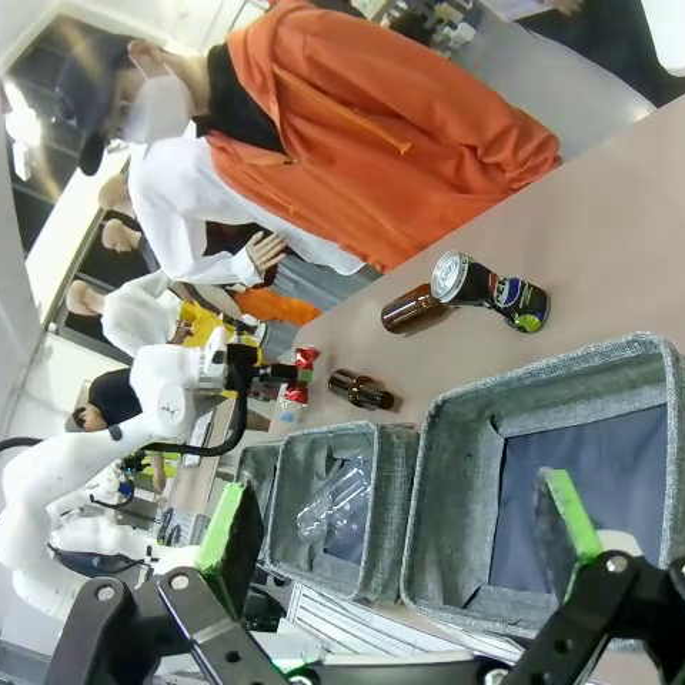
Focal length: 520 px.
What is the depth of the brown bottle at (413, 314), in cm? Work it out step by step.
Real size ≈ 5.6 cm
Opposite edges: (403, 296), (420, 327)
Apparent size = √((420 - 403)² + (327 - 296)²) = 35 px
Depth = focal length × real size / apparent size = 520 × 5.6 / 35 = 83.2 cm
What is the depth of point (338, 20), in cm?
66.1
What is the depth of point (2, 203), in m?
2.965
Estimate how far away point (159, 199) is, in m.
1.195
